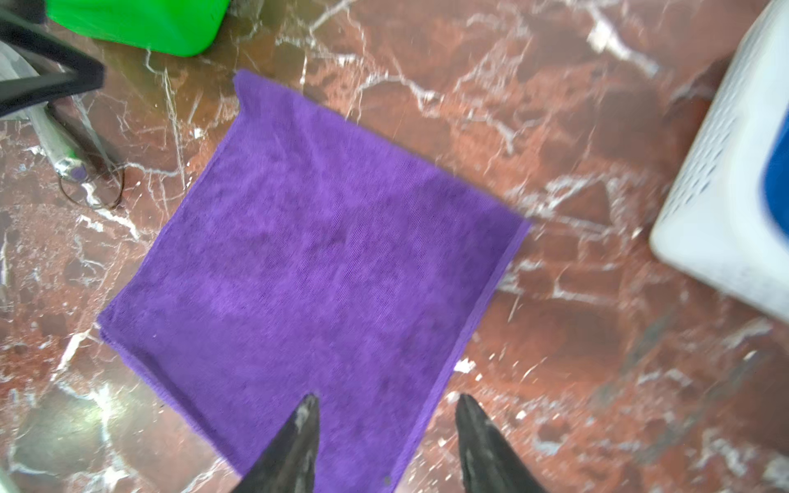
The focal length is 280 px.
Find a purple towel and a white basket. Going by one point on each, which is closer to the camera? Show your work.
Purple towel: pixel (321, 269), depth ~ 24.6 cm
White basket: pixel (700, 243), depth ~ 18.0 cm
Compare the depths: 18.0 < 24.6
Closer to the camera: white basket
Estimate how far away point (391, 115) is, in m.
0.262
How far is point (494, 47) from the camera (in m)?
0.258
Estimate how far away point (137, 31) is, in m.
0.269
